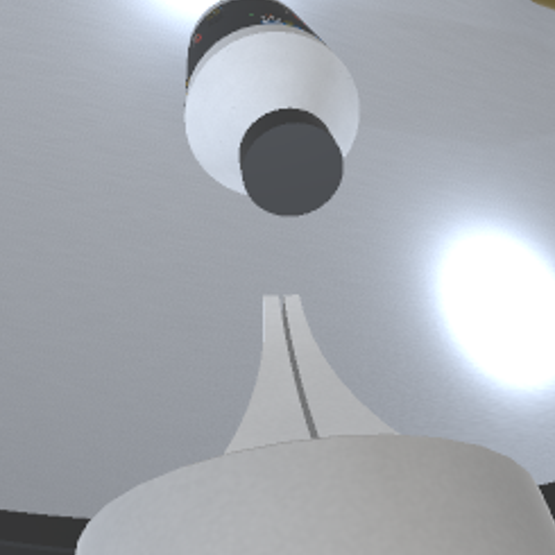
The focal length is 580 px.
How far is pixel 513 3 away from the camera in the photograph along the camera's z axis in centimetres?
28.7

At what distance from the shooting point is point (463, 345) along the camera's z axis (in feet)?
1.42

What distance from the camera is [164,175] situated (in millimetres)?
321

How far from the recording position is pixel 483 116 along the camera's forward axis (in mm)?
326

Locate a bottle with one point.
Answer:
[277, 91]

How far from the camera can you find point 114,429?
1.441 ft

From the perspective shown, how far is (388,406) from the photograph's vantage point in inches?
18.17

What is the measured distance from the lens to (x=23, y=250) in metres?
0.34
